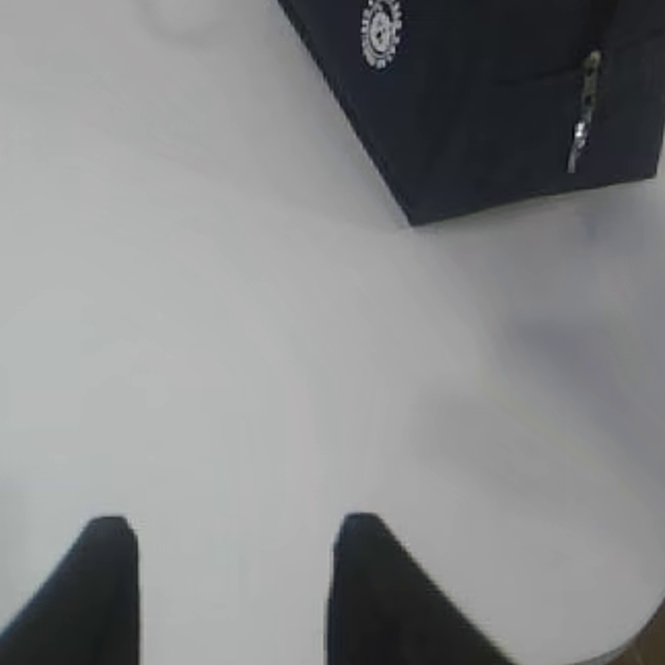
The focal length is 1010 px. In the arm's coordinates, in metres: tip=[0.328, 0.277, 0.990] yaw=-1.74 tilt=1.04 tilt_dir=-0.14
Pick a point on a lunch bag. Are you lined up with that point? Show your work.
Lunch bag: at (493, 27)
Spot straight below the gripper: below the image
Error right in the image ≈ 0.095 m
Error up in the image ≈ 0.275 m
Image right, in the arm's axes = (cos(yaw), sin(yaw)) = (cos(-1.74), sin(-1.74)) = (-0.168, -0.986)
Image up, in the arm's axes = (-sin(yaw), cos(yaw)) = (0.986, -0.168)
Move = error right × image right + error up × image up = 0.095 × (-0.168, -0.986) + 0.275 × (0.986, -0.168) = (0.255, -0.140) m
Goal = tip + move = (0.328, 0.277) + (0.255, -0.140) = (0.583, 0.137) m
Length of the move = √(0.255² + (-0.140)²) = 0.291 m
Lined up (within 0.02 m)? 0.291 ≥ 0.02, so no
